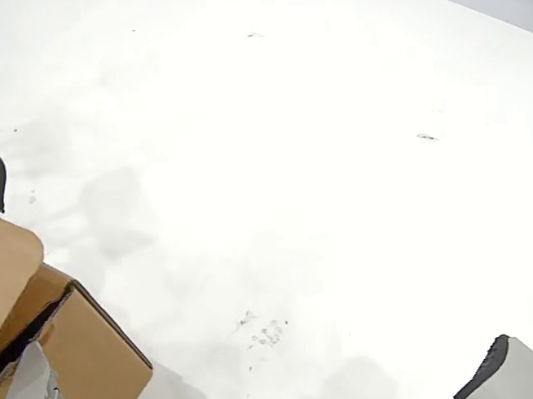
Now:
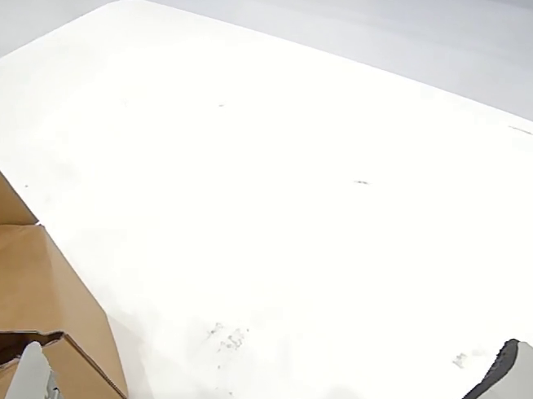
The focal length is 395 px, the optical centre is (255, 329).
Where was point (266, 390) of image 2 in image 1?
[309, 383]
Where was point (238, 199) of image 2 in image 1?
[272, 149]
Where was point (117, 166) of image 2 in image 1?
[127, 104]
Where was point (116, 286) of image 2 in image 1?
[127, 248]
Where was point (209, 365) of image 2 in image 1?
[240, 349]
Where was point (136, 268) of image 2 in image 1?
[151, 227]
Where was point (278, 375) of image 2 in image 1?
[323, 366]
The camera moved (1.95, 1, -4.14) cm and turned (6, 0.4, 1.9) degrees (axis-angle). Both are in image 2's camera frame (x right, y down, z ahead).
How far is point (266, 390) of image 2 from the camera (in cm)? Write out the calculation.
Match in image 1: (309, 383)
Lens distortion: small
With the camera's turn undone = (309, 383) rotated by (-6, -0.4, -1.9) degrees = (310, 424)
Parallax in x = 310 - 266 = 44 px
Pixels from centre = 310 - 255 = 55 px
Depth = (focal length · move right - pixels from centre · move ahead) / parallax = (395 · 1.95 - 55 · (-4.14)) / 44 = (770.25 - (-227.7)) / 44 = 997.95 / 44 = 22.7 cm
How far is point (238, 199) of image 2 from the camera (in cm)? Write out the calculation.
Match in image 1: (272, 149)
Lens distortion: small
With the camera's turn undone = (272, 149) rotated by (-6, -0.4, -1.9) degrees = (264, 196)
Parallax in x = 264 - 238 = 26 px
Pixels from centre = 264 - 255 = 9 px
Depth = (focal length · move right - pixels from centre · move ahead) / parallax = (395 · 1.95 - 9 · (-4.14)) / 26 = (770.25 - (-37.26)) / 26 = 807.51 / 26 = 31.1 cm
